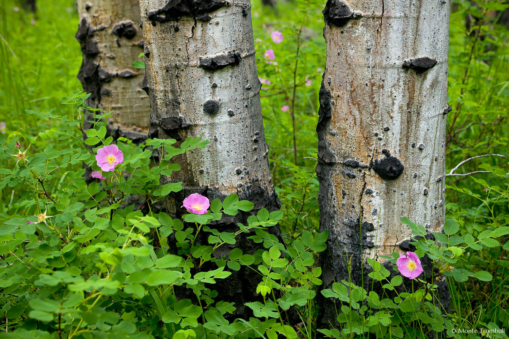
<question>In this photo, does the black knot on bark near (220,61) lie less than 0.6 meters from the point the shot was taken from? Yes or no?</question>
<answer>No</answer>
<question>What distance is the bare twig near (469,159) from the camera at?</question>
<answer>Roughly 1.074 meters</answer>
